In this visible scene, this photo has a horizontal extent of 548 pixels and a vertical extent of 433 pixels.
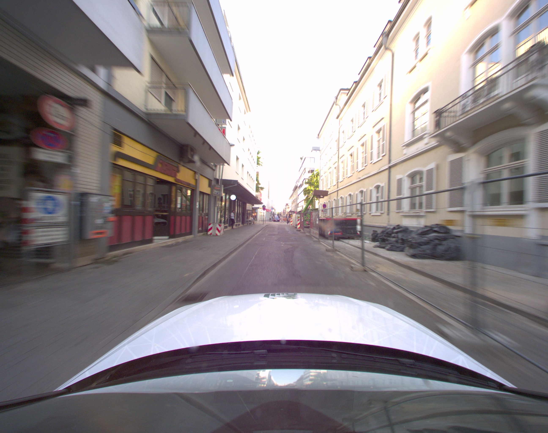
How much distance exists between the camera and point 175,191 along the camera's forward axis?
10745 millimetres

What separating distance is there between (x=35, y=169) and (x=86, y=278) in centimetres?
299

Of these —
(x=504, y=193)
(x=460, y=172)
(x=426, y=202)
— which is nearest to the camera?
(x=504, y=193)

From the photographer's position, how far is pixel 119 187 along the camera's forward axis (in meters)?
6.15

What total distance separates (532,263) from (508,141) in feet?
12.4

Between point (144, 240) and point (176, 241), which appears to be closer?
point (144, 240)

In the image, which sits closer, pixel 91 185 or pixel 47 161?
pixel 47 161

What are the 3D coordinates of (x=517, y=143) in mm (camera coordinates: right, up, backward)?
(7607, 2244, -6504)

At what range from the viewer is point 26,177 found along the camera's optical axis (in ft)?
16.4

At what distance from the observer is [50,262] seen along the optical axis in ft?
16.2

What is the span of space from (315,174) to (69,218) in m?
55.3

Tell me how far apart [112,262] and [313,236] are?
12977mm

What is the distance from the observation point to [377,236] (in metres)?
13.3

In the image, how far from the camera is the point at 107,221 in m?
5.13

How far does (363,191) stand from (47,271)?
726 inches

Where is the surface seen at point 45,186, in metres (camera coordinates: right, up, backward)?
(-5.59, 0.67, -4.92)

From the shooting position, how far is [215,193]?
46.2ft

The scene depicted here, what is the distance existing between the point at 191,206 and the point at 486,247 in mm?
12561

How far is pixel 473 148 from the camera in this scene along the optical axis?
7429 millimetres

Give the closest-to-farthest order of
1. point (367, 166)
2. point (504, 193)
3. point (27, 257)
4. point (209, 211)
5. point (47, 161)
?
1. point (47, 161)
2. point (27, 257)
3. point (504, 193)
4. point (209, 211)
5. point (367, 166)

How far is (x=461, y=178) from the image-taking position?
781 centimetres

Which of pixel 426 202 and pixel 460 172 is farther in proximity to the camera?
pixel 426 202

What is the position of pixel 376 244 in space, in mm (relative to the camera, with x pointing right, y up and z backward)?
(5622, -1659, -11689)
